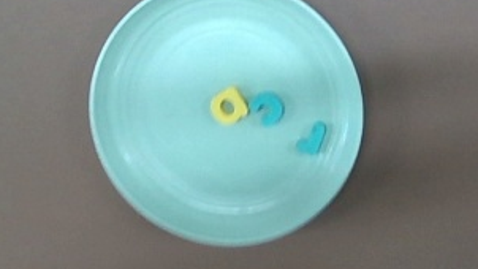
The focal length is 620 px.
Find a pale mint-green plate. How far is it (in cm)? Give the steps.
Location: (216, 182)
Edges: (89, 110), (361, 110)
Size in pixels = 361 - 89 = 272 px
Actual size ~ 19.7 cm
Distance from the camera = focal length * actual size / size in pixels = 620 * 19.7 / 272 = 44.9 cm
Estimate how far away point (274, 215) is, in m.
0.47
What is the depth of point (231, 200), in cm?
47.3
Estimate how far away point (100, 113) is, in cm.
45.0
